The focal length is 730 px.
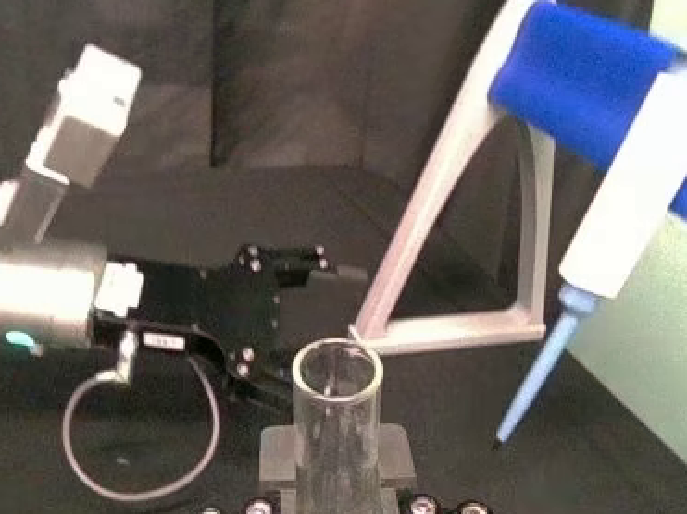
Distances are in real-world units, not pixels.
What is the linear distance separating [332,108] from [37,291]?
54.1 cm

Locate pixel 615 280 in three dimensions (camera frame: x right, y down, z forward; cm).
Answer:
(12.6, 1.0, 35.3)

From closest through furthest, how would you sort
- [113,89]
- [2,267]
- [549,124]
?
[113,89], [2,267], [549,124]

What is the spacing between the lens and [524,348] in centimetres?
60.3

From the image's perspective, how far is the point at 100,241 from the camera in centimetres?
66.1

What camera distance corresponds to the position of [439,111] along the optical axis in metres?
0.86

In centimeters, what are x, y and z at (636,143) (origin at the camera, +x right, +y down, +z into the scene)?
(12.8, -5.1, 33.1)

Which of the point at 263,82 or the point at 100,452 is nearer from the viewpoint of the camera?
the point at 100,452

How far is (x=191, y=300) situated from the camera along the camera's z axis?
1.257 feet

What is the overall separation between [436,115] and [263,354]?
550mm

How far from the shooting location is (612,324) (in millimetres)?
971

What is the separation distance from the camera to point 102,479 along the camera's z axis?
41.7cm

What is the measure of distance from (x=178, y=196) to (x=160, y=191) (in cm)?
2.4

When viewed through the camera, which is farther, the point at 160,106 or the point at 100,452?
the point at 160,106

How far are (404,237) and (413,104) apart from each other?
36.6 cm

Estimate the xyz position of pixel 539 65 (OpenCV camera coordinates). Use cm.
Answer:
(11.7, -11.6, 44.5)

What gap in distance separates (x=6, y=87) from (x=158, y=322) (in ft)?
1.50

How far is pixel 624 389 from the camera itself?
967mm

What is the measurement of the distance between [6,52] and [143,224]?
0.715ft

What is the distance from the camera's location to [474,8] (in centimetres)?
80.2

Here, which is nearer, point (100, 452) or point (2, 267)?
point (2, 267)

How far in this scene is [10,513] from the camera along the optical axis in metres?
0.39

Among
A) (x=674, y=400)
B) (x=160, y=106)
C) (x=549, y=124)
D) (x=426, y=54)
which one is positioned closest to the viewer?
(x=549, y=124)
